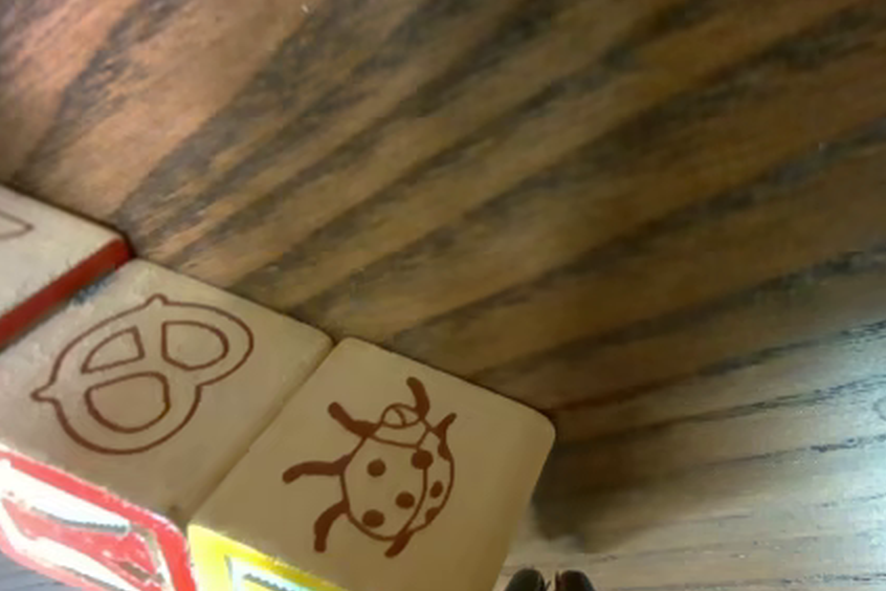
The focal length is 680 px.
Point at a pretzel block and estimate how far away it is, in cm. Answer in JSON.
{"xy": [97, 430], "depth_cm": 7.1}
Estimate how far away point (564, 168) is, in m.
0.064
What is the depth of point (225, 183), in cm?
7.7
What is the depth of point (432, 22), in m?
0.059
